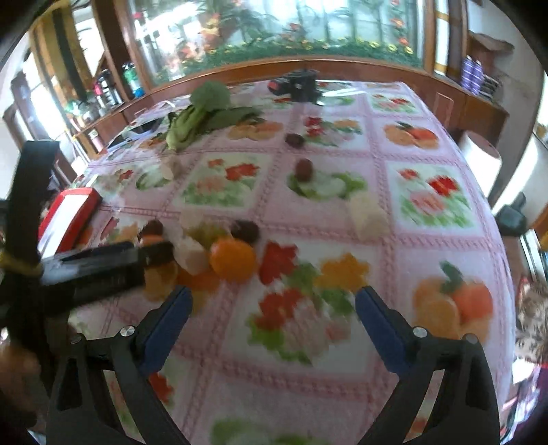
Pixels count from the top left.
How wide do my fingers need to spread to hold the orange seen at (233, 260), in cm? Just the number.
3.7
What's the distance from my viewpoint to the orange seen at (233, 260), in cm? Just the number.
14.7
